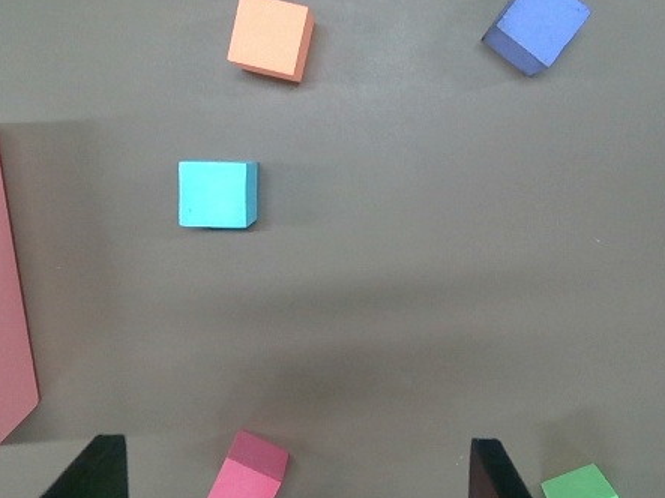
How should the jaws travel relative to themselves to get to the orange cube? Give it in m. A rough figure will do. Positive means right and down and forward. -0.05, -0.21, 0.36
